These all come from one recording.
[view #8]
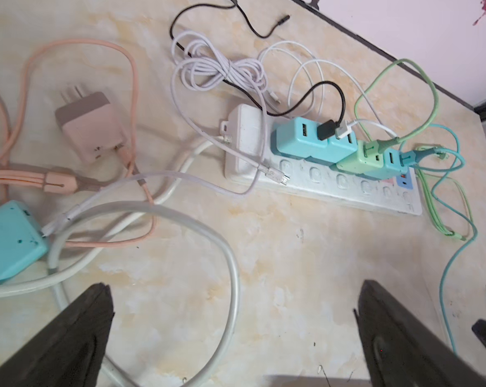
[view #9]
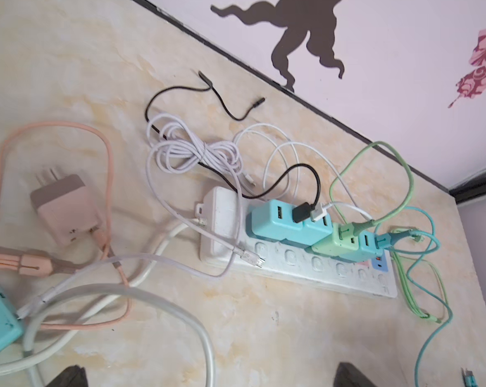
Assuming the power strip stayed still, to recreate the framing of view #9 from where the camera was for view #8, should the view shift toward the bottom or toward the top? Toward the top.
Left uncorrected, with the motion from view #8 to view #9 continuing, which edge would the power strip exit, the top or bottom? Bottom.
